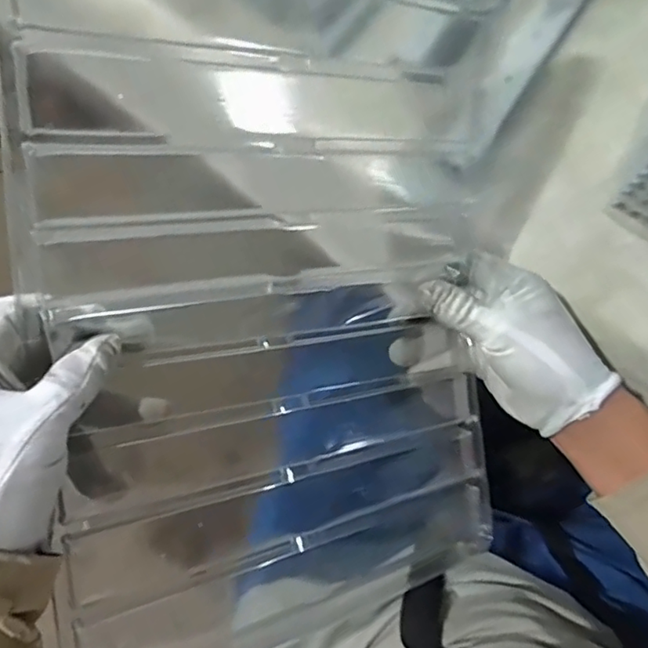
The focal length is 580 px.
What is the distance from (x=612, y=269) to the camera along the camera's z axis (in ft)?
1.448

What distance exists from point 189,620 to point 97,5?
20.37 inches

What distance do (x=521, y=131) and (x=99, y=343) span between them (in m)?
0.370

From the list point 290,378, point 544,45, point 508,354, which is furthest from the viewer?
point 290,378

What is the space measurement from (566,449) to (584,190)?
0.205 m

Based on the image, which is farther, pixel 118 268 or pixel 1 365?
pixel 118 268

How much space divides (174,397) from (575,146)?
428 millimetres

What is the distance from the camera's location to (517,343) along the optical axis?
1.204 ft

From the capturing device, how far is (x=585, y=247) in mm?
441

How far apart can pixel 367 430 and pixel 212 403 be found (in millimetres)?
173

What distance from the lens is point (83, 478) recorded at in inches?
11.21

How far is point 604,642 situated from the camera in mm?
414

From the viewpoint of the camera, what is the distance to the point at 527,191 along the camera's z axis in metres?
0.458

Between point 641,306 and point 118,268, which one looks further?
point 118,268

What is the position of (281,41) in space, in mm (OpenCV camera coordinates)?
(-38, -249, 499)

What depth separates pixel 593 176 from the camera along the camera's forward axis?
46.1 cm

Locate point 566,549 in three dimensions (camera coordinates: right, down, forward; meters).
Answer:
(0.215, 0.200, 0.531)

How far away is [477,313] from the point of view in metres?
0.382

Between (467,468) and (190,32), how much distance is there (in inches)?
17.51

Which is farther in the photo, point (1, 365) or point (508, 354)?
point (508, 354)

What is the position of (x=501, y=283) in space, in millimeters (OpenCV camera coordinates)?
(120, -28, 397)

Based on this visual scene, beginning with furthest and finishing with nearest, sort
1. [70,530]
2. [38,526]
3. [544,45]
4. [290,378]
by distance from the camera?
[290,378] > [544,45] > [70,530] > [38,526]

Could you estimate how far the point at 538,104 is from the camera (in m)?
0.480
